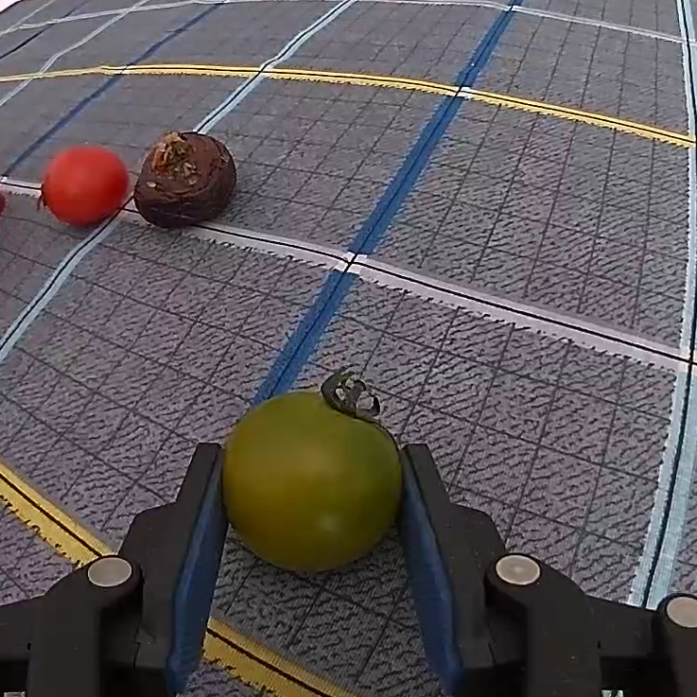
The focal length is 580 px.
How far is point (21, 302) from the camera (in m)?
0.201
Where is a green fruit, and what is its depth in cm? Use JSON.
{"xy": [311, 478], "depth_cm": 9.8}
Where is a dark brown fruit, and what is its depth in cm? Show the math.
Pixel: (184, 182)
Edge pixels: (137, 179), (235, 179)
Size in the image = 235 - 137 = 98 px
True size: about 3.5 cm
Depth = focal length * true size / size in the image = 580 * 3.5 / 98 = 20.7 cm
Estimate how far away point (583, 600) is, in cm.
6.5
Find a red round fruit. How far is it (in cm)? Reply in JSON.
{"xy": [85, 182], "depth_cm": 20.5}
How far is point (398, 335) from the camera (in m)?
0.156
